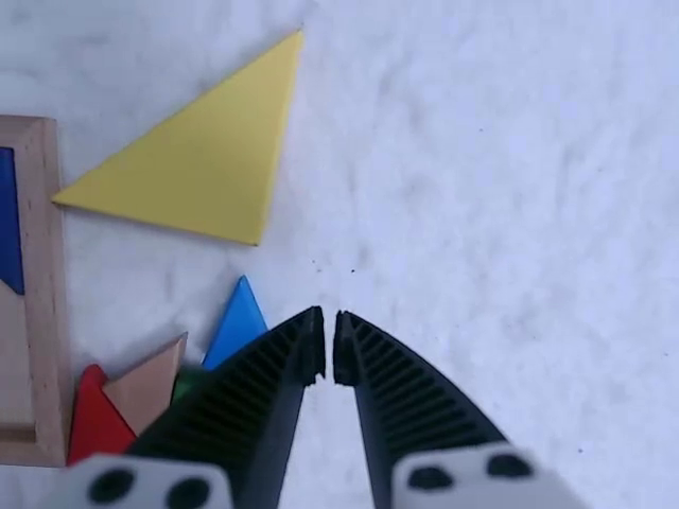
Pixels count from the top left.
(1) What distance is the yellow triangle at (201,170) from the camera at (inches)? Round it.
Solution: Estimated at 6 inches.
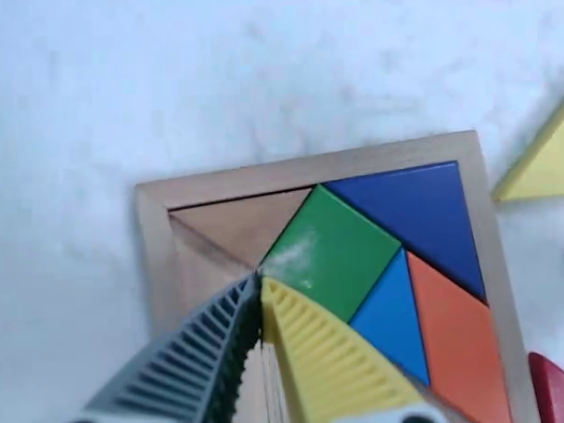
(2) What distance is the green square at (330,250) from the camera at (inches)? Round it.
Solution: Estimated at 5 inches.
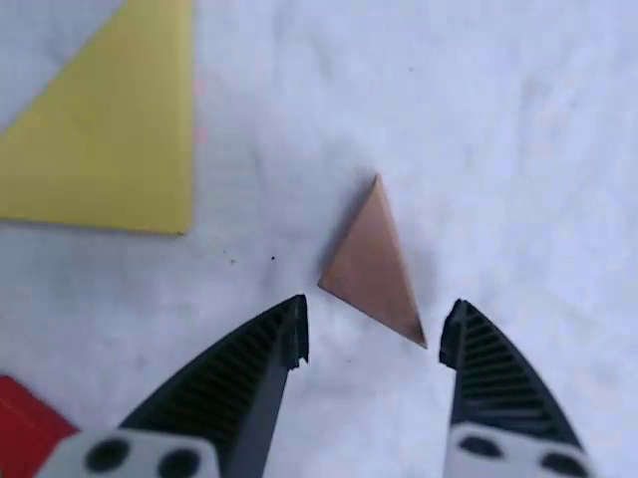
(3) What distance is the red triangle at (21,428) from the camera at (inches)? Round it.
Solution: Estimated at 6 inches.
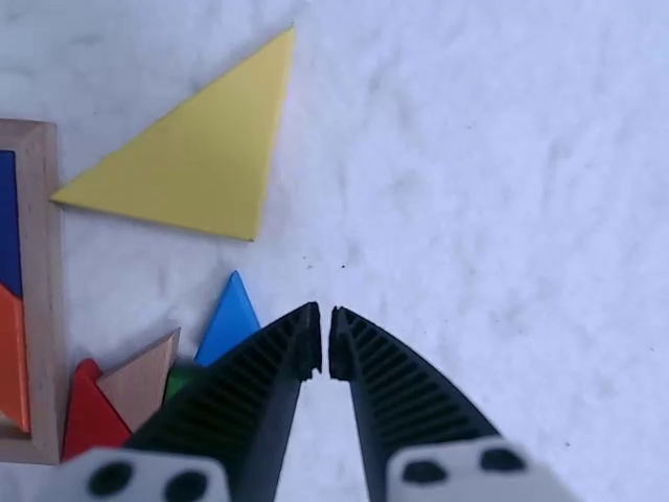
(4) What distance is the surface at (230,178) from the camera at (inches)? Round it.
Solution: Estimated at 6 inches.
